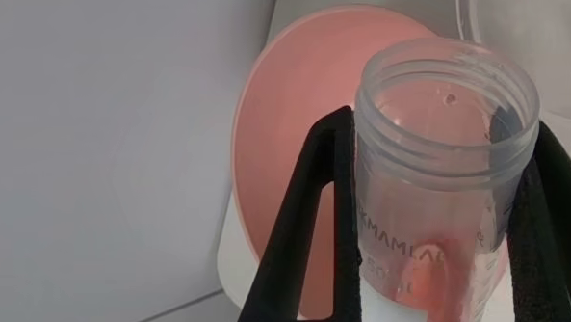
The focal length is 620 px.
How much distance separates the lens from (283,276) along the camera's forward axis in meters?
0.091

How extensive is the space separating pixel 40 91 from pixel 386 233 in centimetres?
23.6

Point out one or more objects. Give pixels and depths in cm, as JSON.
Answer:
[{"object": "salmon-pink bowl", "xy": [306, 96], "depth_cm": 31.3}, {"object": "red tube", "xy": [439, 193], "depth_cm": 10.2}]

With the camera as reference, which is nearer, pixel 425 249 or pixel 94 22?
pixel 425 249

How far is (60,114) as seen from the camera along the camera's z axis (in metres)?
0.319

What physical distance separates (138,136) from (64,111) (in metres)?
0.048

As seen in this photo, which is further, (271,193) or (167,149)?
(167,149)

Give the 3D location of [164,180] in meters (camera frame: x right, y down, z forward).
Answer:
(-0.071, 0.012, 0.388)

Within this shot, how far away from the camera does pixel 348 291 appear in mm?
85

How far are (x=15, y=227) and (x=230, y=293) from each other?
0.171 meters

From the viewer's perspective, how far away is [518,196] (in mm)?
105

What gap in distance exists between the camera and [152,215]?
0.396 m

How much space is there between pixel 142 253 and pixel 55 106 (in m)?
0.124

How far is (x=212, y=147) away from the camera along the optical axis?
0.406m

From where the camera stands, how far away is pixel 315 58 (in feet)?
0.955

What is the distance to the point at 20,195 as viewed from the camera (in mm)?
325

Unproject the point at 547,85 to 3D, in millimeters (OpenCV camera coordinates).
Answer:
(122, -35, 274)
